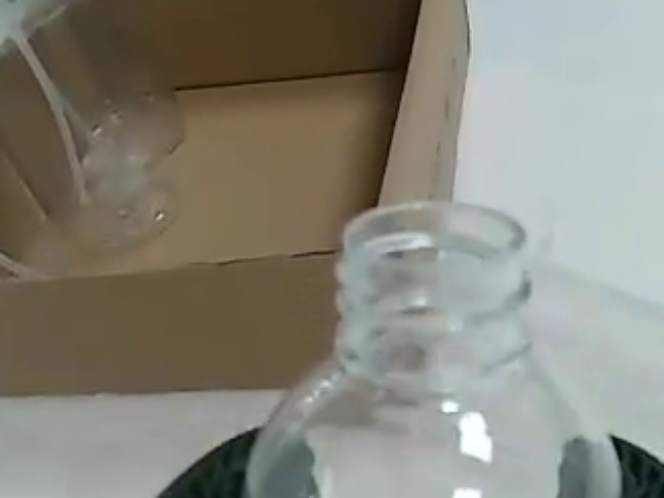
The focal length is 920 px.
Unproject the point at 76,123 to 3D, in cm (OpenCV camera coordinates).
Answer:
(-7.7, -3.8, 29.9)

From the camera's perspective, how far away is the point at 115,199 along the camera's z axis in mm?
318

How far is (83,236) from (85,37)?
0.213 feet

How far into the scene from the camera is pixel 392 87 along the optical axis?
13.61 inches

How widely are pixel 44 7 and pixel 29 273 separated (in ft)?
0.28

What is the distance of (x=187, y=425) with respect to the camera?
0.26 m

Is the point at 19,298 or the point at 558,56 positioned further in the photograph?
the point at 558,56

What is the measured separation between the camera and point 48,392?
0.28 m

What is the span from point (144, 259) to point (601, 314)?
0.15m

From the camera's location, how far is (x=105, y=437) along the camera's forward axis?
260mm

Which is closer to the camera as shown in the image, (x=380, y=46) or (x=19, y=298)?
(x=19, y=298)

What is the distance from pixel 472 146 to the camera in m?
0.31

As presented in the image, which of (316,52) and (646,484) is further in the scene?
(316,52)

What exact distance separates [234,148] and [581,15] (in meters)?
0.14

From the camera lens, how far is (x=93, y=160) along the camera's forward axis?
31.0cm

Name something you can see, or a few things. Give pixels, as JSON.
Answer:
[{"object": "uncapped upright bottle", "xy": [431, 310]}]

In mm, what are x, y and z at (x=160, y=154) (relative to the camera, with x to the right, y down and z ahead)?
(-58, -32, 333)

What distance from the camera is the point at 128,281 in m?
0.23
